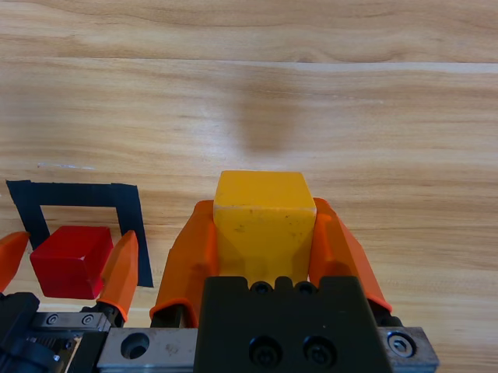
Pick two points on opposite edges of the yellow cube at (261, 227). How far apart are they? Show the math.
Actual size ≈ 3.8 cm
Opposite edges: (216, 227), (313, 229)
Size in pixels = √((313 − 216)² + (229 − 227)²) = 97 px
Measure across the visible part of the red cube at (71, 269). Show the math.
Actual size ≈ 5.5 cm
Opposite edges: (71, 226), (71, 298)
Size in pixels = 298 − 226 = 72 px
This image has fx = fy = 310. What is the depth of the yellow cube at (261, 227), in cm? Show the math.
Distance from the camera = focal length × actual size ÷ size in pixels = 310 × 3.8 ÷ 97 = 12.1 cm
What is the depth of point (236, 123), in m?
0.20
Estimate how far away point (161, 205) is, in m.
0.23
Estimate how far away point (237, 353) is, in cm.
6.3
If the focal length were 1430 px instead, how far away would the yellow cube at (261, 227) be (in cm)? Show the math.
Distance from the camera = focal length × actual size ÷ size in pixels = 1430 × 3.8 ÷ 97 = 56.0 cm
